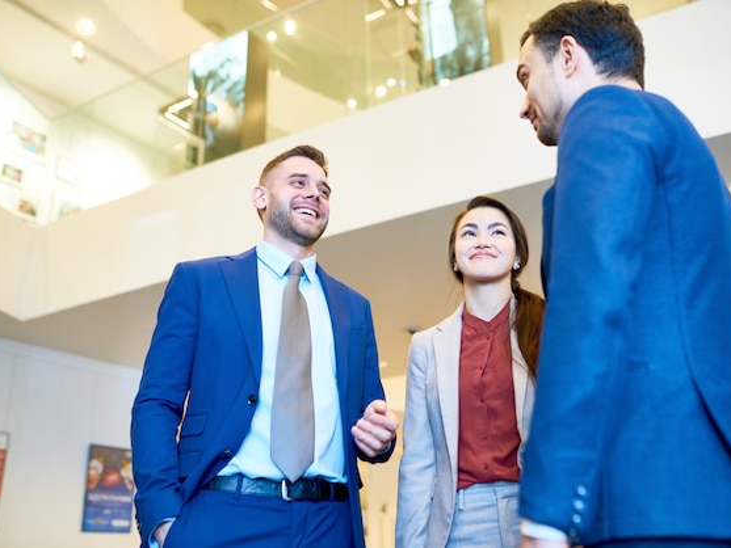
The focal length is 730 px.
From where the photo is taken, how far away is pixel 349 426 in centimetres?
183

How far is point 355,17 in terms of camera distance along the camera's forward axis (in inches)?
218

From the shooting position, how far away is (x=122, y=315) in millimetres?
6354

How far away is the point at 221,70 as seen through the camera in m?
6.18

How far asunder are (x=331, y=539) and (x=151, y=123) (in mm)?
5609

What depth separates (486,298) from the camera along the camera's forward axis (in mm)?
2127

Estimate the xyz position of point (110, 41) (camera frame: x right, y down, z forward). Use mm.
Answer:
(-3266, -2990, 9419)

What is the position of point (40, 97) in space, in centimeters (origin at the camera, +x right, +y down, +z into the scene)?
(-419, -227, 947)

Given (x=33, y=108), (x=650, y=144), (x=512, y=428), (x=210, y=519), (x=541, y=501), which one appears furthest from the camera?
(x=33, y=108)

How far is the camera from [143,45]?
31.6 ft

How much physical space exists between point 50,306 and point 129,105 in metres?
1.94

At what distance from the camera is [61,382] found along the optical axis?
7267mm

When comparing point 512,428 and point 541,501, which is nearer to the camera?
point 541,501

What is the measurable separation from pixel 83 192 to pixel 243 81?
1846 millimetres

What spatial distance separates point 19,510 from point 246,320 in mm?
5930

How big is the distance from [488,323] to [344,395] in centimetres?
50

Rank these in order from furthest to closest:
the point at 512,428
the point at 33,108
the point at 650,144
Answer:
the point at 33,108 > the point at 512,428 > the point at 650,144

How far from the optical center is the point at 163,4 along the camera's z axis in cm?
939

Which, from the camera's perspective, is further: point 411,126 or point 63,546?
point 63,546

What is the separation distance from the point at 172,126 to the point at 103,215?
98 centimetres

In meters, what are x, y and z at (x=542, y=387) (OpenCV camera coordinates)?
(0.21, 0.13, 0.85)

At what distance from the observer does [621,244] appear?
88 centimetres

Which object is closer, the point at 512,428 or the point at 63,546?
the point at 512,428
